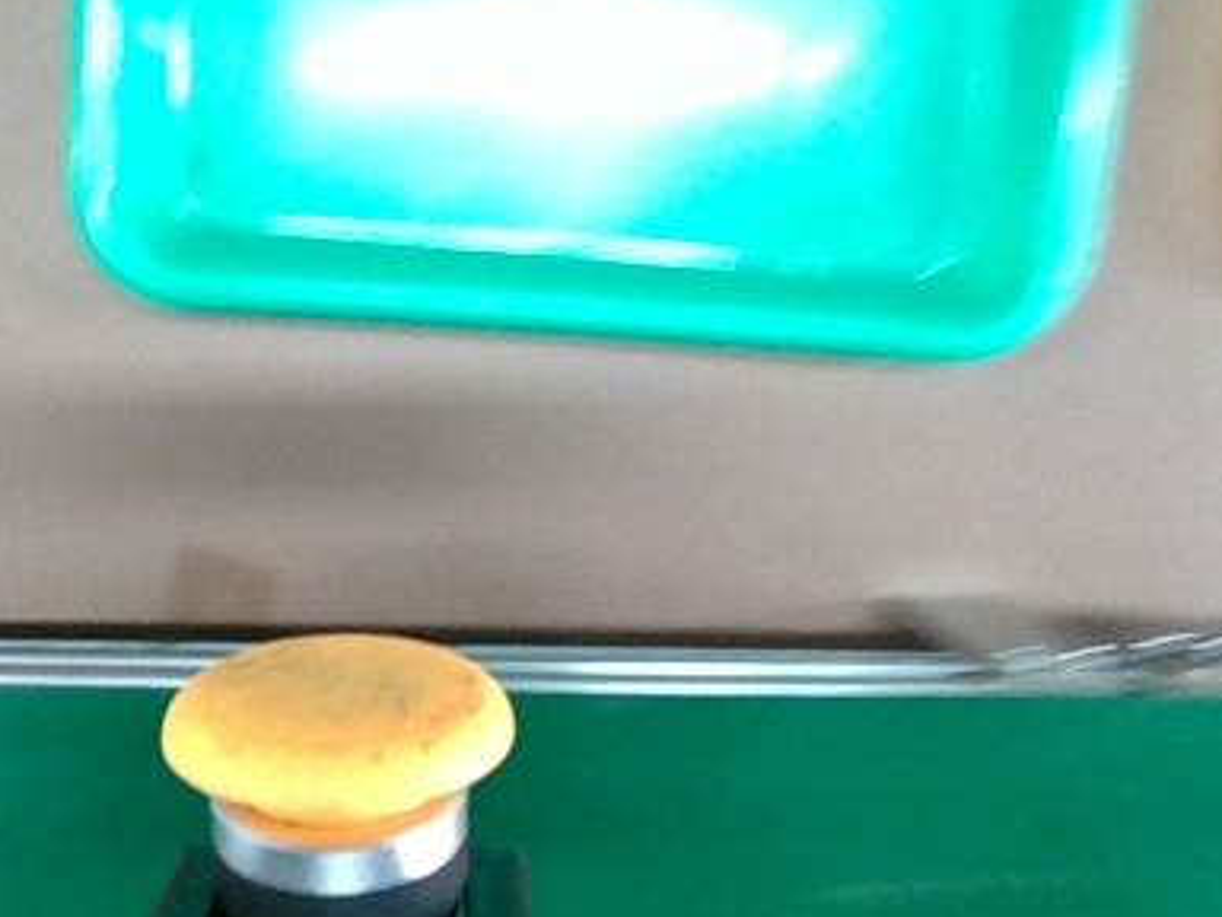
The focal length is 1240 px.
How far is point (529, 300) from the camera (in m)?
0.310
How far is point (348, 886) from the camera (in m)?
0.134
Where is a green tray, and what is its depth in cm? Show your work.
Position in the image: (638, 23)
Edge pixels: (77, 31), (1128, 31)
Apparent span = 1128 - 77 = 1051 px
Actual span ≈ 25.4 cm
Distance = focal length · actual span / apparent span = 1240 · 25.4 / 1051 = 30.0 cm
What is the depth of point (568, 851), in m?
0.285
